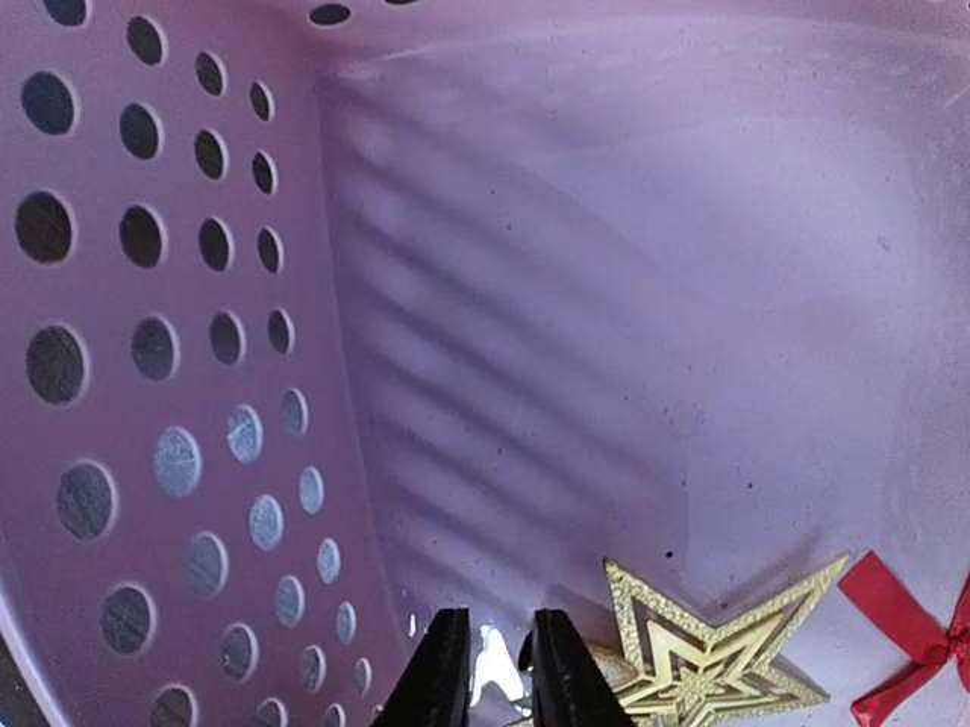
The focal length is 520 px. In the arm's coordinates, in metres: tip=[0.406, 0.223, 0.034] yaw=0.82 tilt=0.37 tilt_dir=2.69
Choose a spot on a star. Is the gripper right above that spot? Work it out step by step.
Star: at (705, 674)
Going straight down, the gripper lands at: (508, 598)
Offset right in the picture: about 0.051 m
Offset up in the picture: about -0.028 m
Picture right, in the arm's axes = (cos(yaw), sin(yaw)) = (cos(0.82), sin(0.82)) = (0.682, 0.731)
Picture up, in the arm's axes = (-sin(yaw), cos(yaw)) = (-0.731, 0.682)
Move = offset right * picture right + offset up * picture up = 0.051 * (0.682, 0.731) + (-0.028) * (-0.731, 0.682) = (0.055, 0.018) m
Target = tip + move = (0.406, 0.223) + (0.055, 0.018) = (0.461, 0.241) m
Length of the move = sqrt(0.055^2 + 0.018^2) = 0.058 m
Lined up (within 0.02 m)? 0.058 >= 0.02, so no
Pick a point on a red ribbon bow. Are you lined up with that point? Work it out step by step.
Red ribbon bow: at (870, 586)
Going straight down, the gripper lands at: (508, 598)
Offset right in the picture: about 0.095 m
Offset up in the picture: about -0.006 m (measured in the arm's xy plane; from this camera angle, the point appears above the landing spot)
Picture right, in the arm's axes = (cos(yaw), sin(yaw)) = (cos(0.82), sin(0.82)) = (0.682, 0.731)
Picture up, in the arm's axes = (-sin(yaw), cos(yaw)) = (-0.731, 0.682)
Move = offset right * picture right + offset up * picture up = 0.095 * (0.682, 0.731) + (-0.006) * (-0.731, 0.682) = (0.069, 0.065) m
Target = tip + move = (0.406, 0.223) + (0.069, 0.065) = (0.475, 0.288) m
Length of the move = sqrt(0.069^2 + 0.065^2) = 0.095 m
Lined up (within 0.02 m)? 0.095 >= 0.02, so no
